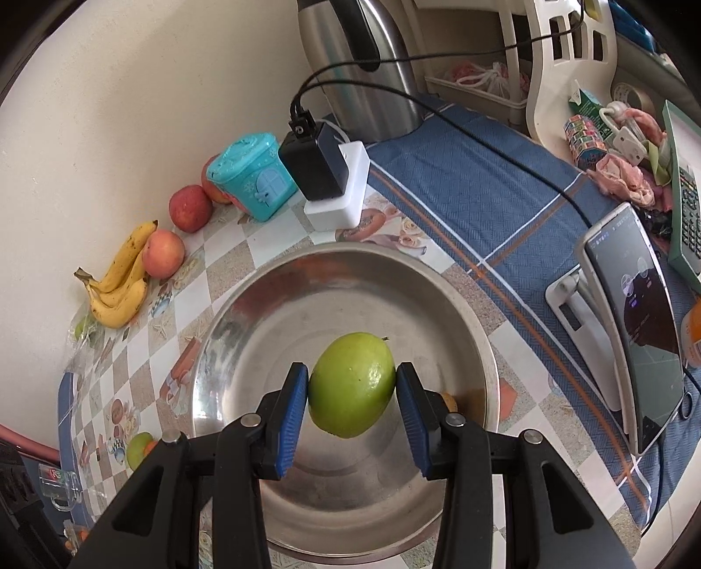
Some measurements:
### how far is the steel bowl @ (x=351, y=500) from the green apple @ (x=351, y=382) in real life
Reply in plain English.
Around 11.1 cm.

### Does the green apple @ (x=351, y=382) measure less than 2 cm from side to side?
No.

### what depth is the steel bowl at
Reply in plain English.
The camera is 15.0 cm from the steel bowl.

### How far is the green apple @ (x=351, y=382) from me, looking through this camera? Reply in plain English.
The camera is 11.3 cm from the green apple @ (x=351, y=382).

